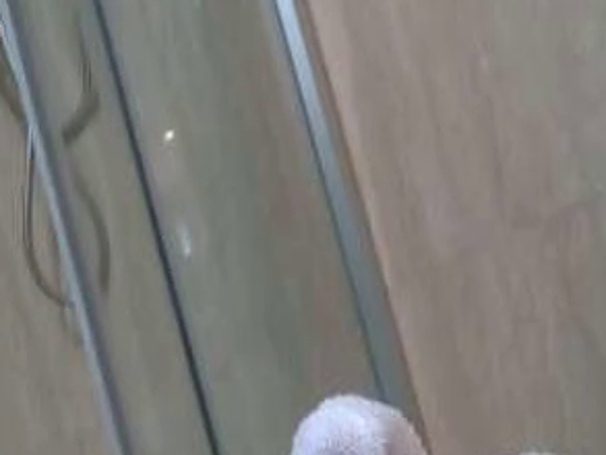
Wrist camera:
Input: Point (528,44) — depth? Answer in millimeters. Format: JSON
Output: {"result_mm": 774}
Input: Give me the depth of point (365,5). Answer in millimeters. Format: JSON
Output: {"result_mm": 848}
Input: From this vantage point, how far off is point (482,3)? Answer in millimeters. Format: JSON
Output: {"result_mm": 793}
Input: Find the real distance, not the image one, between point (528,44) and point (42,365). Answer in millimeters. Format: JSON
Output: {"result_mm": 798}
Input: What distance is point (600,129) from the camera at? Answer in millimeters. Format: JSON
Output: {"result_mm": 747}
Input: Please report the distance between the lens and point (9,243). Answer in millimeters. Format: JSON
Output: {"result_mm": 1070}
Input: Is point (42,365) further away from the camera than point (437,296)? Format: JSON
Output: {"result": true}
